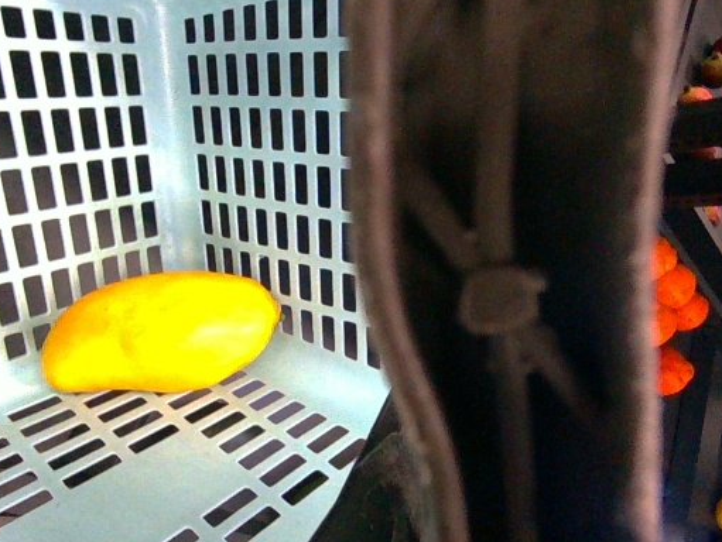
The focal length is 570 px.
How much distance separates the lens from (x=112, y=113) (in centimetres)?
31.1

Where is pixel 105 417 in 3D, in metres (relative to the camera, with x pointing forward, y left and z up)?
(0.296, 0.132, -0.075)

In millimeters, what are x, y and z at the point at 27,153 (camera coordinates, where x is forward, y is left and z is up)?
(284, 165, 58)

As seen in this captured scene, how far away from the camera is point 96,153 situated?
1.001 feet

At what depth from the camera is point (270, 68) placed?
0.278m

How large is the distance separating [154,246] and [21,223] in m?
0.069

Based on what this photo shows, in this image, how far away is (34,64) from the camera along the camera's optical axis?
278 millimetres

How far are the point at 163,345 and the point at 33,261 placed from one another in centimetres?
7.9

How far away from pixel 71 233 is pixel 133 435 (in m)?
0.111

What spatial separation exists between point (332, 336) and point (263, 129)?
0.386ft

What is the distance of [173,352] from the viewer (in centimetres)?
29.7

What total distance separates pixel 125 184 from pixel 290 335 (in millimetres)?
126

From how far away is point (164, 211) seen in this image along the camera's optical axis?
0.338 metres

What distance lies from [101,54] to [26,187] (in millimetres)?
80

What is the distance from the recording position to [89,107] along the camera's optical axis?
0.302 m

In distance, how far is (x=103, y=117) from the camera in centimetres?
30.6

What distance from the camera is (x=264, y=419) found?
30.1cm

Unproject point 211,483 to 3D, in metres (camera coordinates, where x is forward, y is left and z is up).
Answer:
(0.258, 0.067, -0.096)
